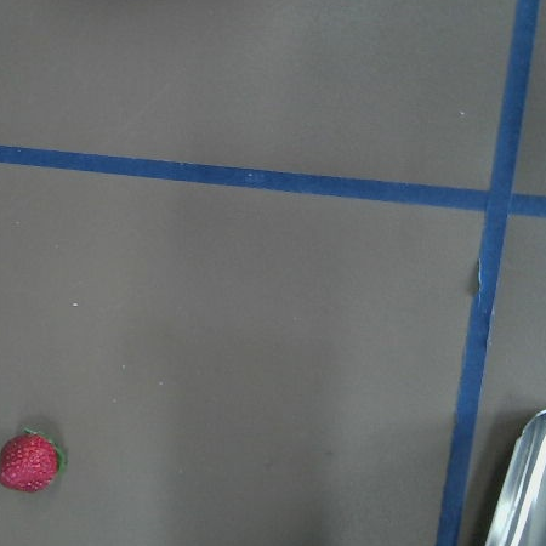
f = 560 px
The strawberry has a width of 1.3 inches.
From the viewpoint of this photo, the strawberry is 11.8 inches away.
